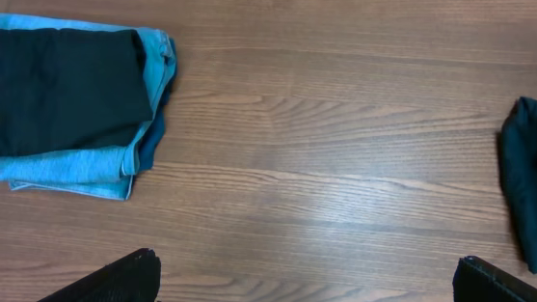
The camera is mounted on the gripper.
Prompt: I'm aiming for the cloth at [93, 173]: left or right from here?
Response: left

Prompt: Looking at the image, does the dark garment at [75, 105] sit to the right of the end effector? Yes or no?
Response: no

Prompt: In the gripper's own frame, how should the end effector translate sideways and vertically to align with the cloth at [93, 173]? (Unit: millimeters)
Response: 294 millimetres left, 134 millimetres down

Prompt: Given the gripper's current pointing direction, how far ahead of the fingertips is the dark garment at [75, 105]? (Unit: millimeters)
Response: 313 millimetres

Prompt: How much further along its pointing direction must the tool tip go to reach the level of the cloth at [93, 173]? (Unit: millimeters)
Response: 297 millimetres

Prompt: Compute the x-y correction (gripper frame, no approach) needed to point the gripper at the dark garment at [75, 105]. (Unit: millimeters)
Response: 300 millimetres left, 45 millimetres down

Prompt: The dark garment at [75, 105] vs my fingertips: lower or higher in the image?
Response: higher

